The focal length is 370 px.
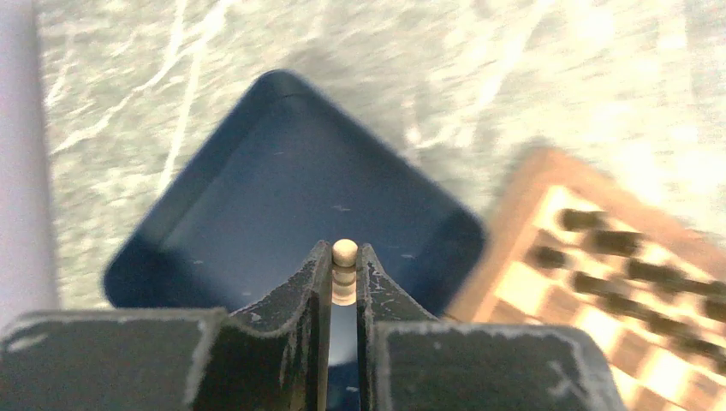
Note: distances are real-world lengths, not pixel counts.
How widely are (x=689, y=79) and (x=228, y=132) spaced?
0.357 meters

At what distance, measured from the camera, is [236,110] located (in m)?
0.234

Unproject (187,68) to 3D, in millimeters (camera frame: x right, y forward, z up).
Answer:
(-134, 283, 108)

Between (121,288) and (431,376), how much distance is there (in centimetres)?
25.6

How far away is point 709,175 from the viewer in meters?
0.291

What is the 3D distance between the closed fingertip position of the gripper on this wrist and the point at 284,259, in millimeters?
142

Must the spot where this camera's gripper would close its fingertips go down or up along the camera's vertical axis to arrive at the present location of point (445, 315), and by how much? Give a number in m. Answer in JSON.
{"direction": "down", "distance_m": 0.058}

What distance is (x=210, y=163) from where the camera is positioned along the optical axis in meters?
0.251

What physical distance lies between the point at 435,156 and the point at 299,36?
0.141 metres

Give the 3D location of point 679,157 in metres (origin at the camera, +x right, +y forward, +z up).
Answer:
(0.253, 0.291, 0.040)

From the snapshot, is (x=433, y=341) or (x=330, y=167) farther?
(x=330, y=167)

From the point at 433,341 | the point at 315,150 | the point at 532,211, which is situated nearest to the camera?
the point at 433,341

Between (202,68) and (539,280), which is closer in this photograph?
(539,280)

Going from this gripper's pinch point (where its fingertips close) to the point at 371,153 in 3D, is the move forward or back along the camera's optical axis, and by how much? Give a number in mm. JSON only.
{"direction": "forward", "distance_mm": 132}

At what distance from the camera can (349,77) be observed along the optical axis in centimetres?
28.6

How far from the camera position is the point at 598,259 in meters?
0.261

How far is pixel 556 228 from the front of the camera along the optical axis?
0.260m

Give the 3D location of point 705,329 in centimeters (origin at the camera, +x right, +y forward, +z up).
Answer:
(24.7, 26.3, -8.7)

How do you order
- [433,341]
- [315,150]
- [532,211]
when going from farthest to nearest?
[315,150] → [532,211] → [433,341]

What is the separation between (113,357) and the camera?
0.107ft

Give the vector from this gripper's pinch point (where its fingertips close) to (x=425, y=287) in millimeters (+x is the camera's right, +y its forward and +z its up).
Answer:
(53, 124, -41)

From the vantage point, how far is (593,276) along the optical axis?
26.0cm

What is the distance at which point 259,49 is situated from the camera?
285 millimetres

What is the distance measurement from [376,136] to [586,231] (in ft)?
0.535

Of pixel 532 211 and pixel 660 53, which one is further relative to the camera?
pixel 660 53

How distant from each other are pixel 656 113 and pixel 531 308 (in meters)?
0.189

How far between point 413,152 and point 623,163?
0.167 m
